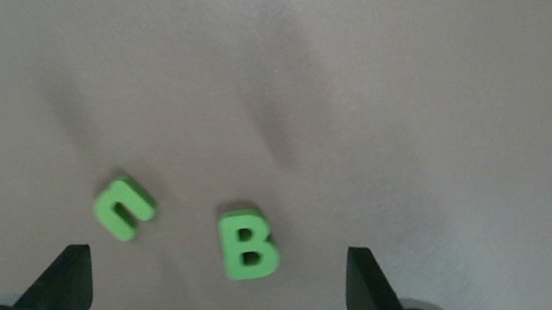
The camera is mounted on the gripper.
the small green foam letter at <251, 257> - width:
2 cm
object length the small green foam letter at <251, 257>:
3 cm
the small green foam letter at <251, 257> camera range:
21 cm
